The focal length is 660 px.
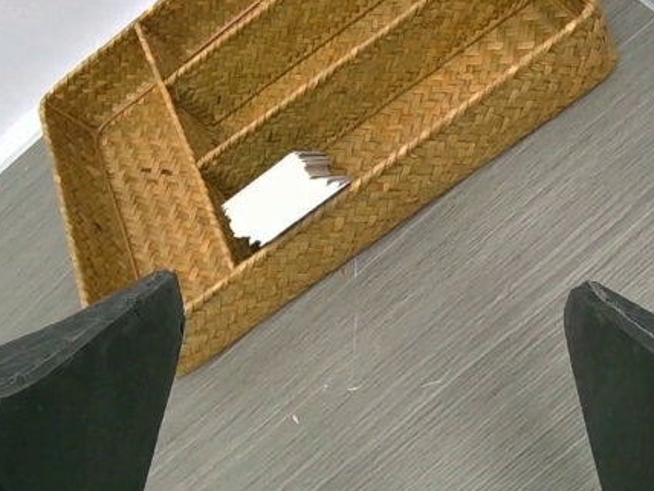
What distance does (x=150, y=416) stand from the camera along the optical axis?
0.447 feet

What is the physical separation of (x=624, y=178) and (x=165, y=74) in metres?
0.321

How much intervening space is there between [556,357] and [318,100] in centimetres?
21.1

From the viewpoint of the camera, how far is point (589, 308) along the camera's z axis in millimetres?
130

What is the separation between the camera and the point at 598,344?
12.5cm

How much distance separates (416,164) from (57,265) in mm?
323

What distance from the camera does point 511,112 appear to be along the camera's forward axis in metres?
0.367

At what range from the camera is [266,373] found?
1.374 ft

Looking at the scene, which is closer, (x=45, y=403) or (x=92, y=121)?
(x=45, y=403)

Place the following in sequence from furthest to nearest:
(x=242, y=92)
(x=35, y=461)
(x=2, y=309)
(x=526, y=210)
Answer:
(x=2, y=309) > (x=242, y=92) > (x=526, y=210) > (x=35, y=461)

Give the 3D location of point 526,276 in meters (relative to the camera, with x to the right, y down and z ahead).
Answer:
(0.112, 0.017, 0.363)

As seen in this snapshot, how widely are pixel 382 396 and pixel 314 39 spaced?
26.1 centimetres

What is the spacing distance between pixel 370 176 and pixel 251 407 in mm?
163

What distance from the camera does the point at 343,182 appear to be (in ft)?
1.184

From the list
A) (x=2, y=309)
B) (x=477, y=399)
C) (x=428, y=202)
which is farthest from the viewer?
(x=2, y=309)

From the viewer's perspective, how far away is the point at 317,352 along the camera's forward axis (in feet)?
1.338

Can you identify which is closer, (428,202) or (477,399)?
(477,399)

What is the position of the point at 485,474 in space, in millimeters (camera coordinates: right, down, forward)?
(81, 117, 336)

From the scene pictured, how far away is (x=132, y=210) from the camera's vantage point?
52.7cm

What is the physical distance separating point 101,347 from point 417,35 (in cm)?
34.2

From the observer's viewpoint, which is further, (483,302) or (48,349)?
(483,302)

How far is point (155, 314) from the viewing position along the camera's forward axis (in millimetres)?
137

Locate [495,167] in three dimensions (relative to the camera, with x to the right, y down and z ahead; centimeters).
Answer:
(10.4, -4.8, 39.6)
